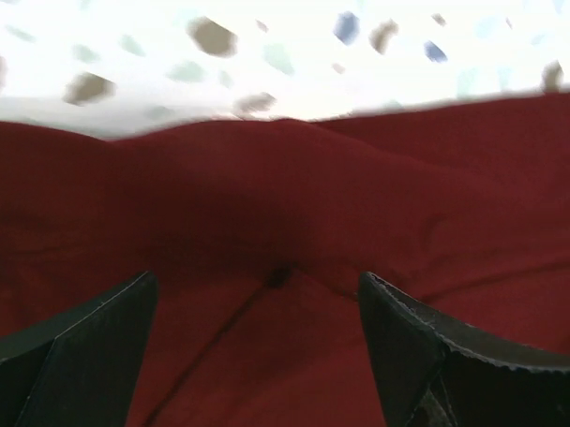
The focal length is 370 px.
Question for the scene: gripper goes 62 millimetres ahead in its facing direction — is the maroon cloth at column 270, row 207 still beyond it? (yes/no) no
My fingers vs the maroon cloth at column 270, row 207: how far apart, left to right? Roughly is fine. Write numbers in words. right by six millimetres
